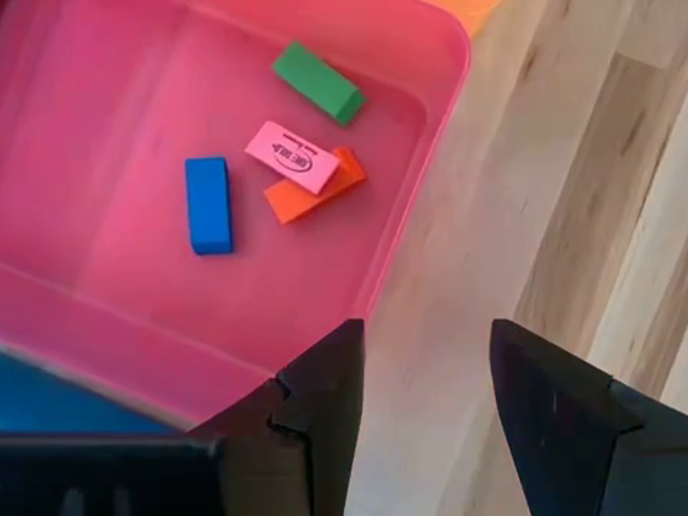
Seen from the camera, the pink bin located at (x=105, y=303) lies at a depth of 26 cm.
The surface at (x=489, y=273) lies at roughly 24 cm from the camera.
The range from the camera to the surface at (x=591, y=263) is 23 cm.
